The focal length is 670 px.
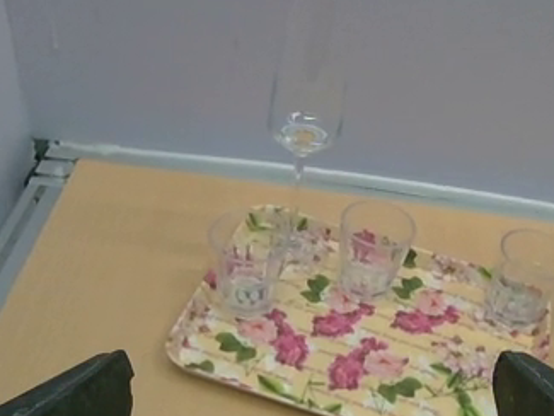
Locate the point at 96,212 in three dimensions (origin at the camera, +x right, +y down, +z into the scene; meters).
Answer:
(-0.168, 0.005, 0.647)

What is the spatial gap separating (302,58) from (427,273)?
9.34 inches

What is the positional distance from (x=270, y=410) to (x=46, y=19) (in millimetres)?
428

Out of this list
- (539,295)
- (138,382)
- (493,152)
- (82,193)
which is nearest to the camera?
(138,382)

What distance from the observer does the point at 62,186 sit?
69.7 centimetres

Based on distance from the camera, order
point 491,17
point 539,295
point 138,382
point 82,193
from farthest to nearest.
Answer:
1. point 82,193
2. point 491,17
3. point 539,295
4. point 138,382

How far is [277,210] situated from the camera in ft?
2.138

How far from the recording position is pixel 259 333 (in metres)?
0.540

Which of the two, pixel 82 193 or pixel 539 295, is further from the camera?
pixel 82 193

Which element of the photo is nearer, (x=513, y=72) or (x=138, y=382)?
(x=138, y=382)

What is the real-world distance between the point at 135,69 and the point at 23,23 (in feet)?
0.352

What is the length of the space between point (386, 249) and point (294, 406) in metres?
0.166

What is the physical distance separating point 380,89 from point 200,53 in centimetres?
18.0

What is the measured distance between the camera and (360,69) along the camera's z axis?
0.670 metres

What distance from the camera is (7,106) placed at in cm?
67.7

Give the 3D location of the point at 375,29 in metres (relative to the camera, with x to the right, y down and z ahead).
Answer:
(0.094, -0.166, 0.644)

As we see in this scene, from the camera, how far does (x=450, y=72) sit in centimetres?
66.2

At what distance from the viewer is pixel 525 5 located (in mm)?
615

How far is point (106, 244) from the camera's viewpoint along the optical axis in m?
0.613

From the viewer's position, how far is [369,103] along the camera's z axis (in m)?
0.692

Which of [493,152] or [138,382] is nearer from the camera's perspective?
[138,382]

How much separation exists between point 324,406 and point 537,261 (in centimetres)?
24.2

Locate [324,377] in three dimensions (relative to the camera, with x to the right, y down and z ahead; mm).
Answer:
(37, 132, 509)
